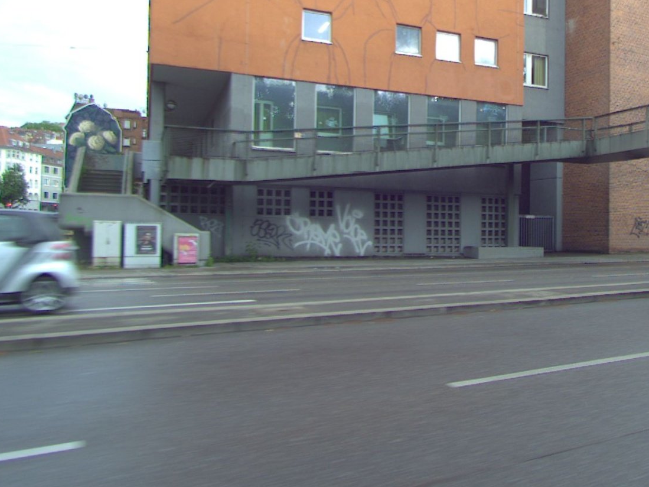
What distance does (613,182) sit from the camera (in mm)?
29443

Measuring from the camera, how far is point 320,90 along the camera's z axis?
82.3 ft

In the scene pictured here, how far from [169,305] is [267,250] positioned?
14.5 metres

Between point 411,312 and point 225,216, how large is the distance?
1633 centimetres

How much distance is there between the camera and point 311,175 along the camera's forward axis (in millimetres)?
25085

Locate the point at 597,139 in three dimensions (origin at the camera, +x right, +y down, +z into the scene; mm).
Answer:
(12251, -4482, 24866)

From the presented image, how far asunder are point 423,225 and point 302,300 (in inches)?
717

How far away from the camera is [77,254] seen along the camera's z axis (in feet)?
30.7

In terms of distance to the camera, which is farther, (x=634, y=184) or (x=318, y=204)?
(x=634, y=184)

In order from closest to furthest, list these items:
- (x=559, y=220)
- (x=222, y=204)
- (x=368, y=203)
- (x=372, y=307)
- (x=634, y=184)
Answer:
(x=372, y=307), (x=222, y=204), (x=368, y=203), (x=634, y=184), (x=559, y=220)

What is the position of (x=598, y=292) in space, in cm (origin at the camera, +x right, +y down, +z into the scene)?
(509, 88, 1041)

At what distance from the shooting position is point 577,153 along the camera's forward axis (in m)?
25.9

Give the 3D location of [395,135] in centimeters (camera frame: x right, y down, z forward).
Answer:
(279, -406, 2246)

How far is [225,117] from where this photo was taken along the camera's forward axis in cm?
2466

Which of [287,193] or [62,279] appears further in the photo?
[287,193]

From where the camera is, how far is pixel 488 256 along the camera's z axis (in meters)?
24.8

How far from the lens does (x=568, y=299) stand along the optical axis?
32.6 ft

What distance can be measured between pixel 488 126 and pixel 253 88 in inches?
393

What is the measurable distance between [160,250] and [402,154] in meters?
10.1

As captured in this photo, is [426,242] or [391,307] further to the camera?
[426,242]

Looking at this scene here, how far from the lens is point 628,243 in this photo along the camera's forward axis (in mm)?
30053

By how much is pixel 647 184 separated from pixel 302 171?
20723 mm

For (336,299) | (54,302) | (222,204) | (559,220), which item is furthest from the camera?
(559,220)
